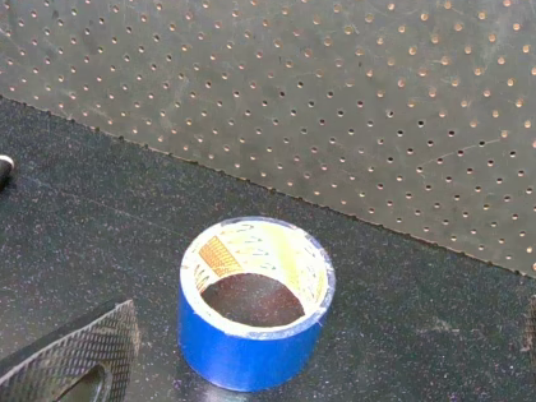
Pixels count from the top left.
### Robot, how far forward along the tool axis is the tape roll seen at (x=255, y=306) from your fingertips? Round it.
About 13 cm

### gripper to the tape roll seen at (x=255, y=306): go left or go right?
Left

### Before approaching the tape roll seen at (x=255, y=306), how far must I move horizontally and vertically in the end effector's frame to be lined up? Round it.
Left 5 cm, down 14 cm

